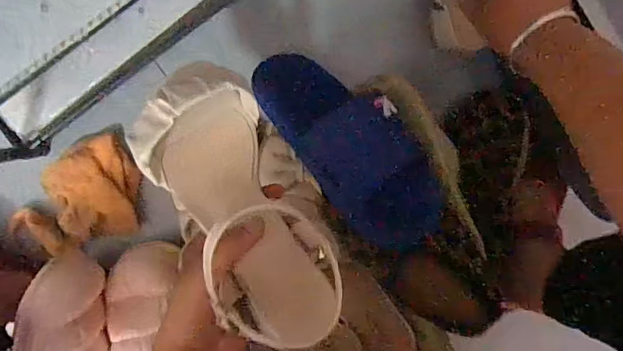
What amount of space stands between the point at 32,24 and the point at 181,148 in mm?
145

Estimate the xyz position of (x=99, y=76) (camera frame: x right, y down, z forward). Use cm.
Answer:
(-24.8, -11.5, 54.9)

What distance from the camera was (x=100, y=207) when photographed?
1.852 ft

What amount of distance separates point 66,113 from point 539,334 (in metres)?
0.743

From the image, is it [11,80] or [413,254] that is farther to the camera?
[413,254]

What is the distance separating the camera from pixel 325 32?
23.40 inches

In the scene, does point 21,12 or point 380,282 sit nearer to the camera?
point 21,12

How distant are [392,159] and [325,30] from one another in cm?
18.9

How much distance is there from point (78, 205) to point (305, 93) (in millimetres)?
303

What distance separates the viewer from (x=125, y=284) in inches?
22.99

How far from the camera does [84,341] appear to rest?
52.4 centimetres

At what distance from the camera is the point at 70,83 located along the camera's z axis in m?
0.541

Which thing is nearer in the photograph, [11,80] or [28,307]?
[11,80]

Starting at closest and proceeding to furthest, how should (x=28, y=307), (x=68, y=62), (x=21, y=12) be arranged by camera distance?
(x=21, y=12) → (x=28, y=307) → (x=68, y=62)

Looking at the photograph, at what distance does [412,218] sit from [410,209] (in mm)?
10

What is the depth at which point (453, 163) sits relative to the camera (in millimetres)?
545

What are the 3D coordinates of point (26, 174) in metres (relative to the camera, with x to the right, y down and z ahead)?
(-0.375, -0.001, 0.619)

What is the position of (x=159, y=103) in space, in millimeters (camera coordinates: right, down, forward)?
(-114, -54, 352)

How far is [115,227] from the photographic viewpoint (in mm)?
576

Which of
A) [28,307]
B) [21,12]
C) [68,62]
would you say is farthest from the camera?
[68,62]

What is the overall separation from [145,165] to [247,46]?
27.6 centimetres

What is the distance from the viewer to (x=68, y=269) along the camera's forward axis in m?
0.514

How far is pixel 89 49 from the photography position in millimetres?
534
